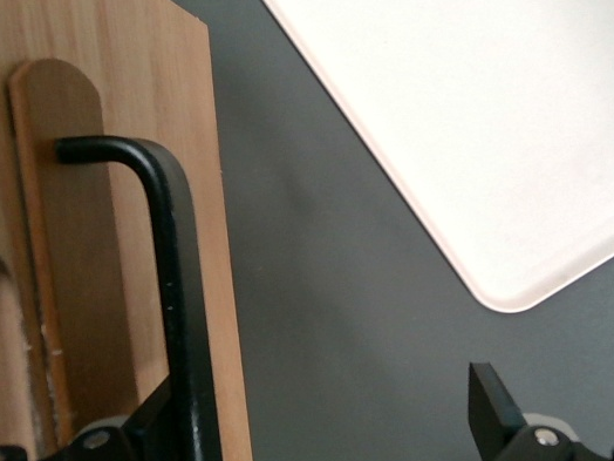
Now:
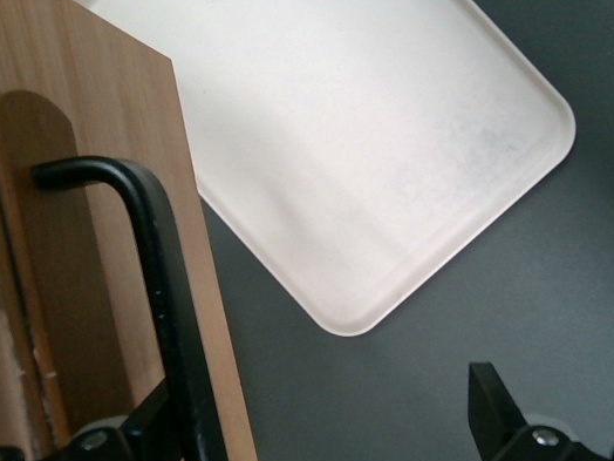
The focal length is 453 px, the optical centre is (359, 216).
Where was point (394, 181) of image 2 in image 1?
[576, 160]
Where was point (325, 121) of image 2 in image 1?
[512, 88]
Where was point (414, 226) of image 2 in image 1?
[588, 209]
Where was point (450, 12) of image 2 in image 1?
out of view
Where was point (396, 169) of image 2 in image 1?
[580, 148]
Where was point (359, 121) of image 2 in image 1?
[549, 93]
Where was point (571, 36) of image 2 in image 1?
out of view
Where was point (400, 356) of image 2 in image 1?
[549, 338]
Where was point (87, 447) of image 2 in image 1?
on the gripper
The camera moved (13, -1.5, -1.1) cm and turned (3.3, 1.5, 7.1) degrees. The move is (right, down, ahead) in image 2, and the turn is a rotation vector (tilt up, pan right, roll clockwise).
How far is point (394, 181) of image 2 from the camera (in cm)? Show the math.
Match in image 1: (576, 160)
Lens distortion: small
With the camera's turn undone = (576, 160) rotated by (-3.3, -1.5, -7.1) degrees = (553, 162)
Disparity in x = 553 − 394 = 159 px
Pixels from centre = 553 − 359 = 194 px
Depth = (focal length × move right − pixels from centre × move ahead) ÷ disparity = (453 × 13 − 194 × (-1.1)) ÷ 159 = (5889 − (-213.4)) ÷ 159 = 6102.4 ÷ 159 = 38.4 cm
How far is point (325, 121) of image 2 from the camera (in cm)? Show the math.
Match in image 1: (512, 88)
Lens distortion: small
With the camera's turn undone = (512, 88) rotated by (-3.3, -1.5, -7.1) degrees = (482, 100)
Disparity in x = 482 − 325 = 157 px
Pixels from centre = 482 − 359 = 123 px
Depth = (focal length × move right − pixels from centre × move ahead) ÷ disparity = (453 × 13 − 123 × (-1.1)) ÷ 157 = (5889 − (-135.3)) ÷ 157 = 6024.3 ÷ 157 = 38.4 cm
